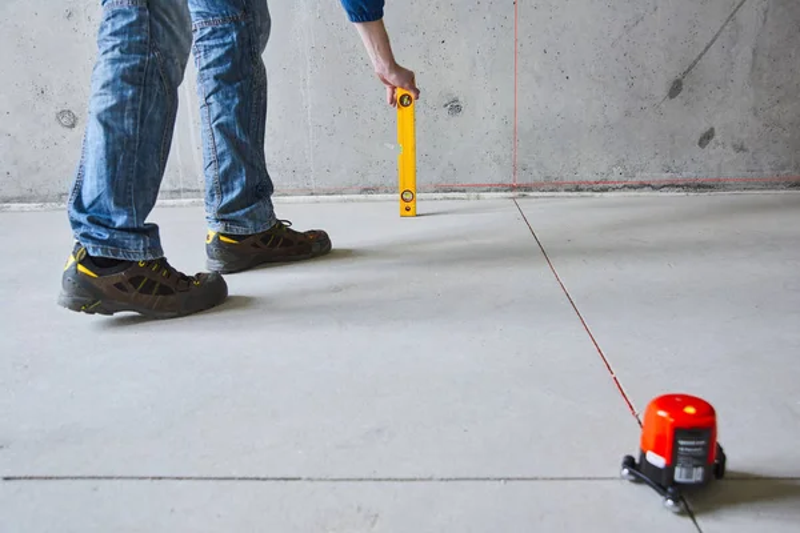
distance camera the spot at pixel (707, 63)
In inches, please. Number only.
111.4

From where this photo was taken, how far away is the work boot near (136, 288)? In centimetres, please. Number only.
190.9

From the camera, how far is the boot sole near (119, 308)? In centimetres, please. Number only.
191.2

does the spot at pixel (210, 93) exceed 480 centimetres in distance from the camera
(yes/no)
no

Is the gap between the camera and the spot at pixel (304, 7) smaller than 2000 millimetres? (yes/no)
no

